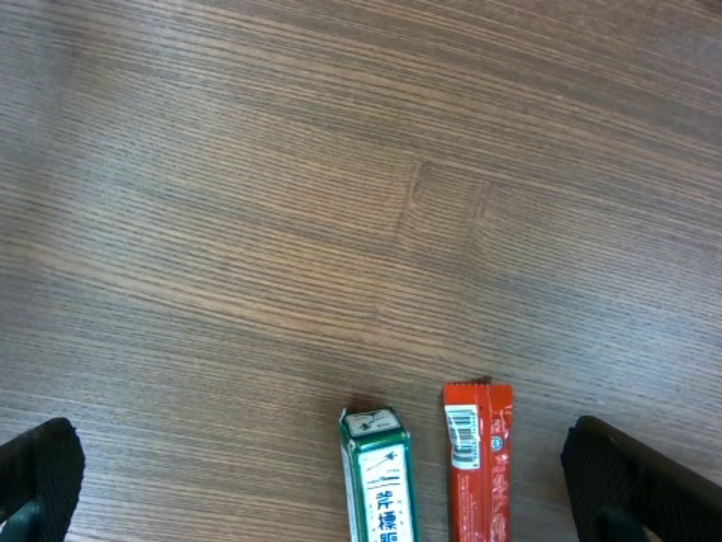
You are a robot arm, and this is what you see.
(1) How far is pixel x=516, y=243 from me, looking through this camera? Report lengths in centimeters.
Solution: Roughly 25 cm.
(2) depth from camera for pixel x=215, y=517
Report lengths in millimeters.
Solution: Roughly 242 mm.
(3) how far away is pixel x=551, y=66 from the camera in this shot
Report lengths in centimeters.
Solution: Roughly 25 cm.
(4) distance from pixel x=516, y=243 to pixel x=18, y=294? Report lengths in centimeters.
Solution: Roughly 24 cm.
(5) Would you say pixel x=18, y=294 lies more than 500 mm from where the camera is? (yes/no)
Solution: No.
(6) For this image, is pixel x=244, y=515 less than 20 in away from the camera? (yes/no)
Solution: Yes.
